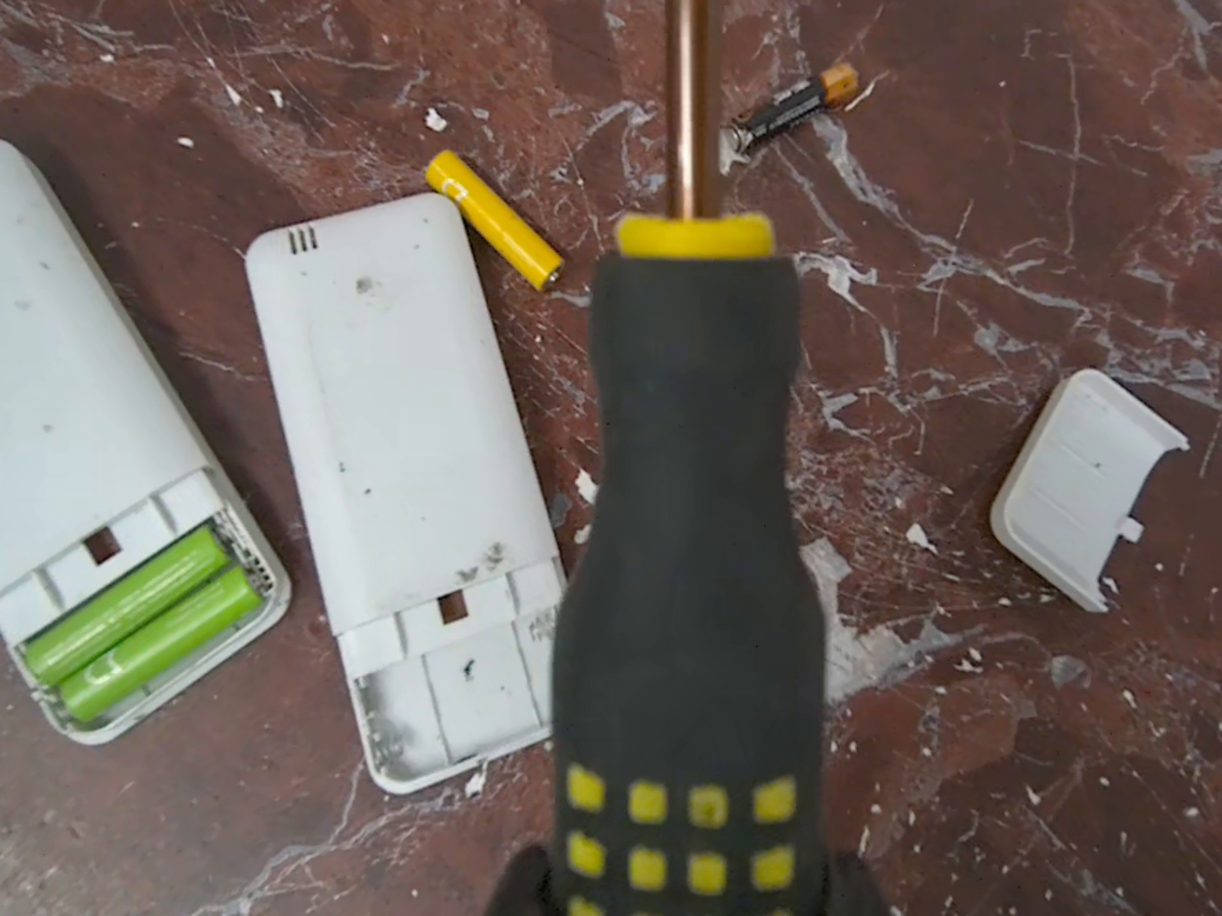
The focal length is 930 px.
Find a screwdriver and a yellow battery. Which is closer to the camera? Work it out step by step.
Screwdriver: at (686, 638), depth ≈ 7.2 cm
Yellow battery: at (447, 171), depth ≈ 24.9 cm
Comparison: 7.2 < 24.9
Closer: screwdriver
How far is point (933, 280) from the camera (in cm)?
27.6
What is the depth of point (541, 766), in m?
0.226
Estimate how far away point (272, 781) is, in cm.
21.5
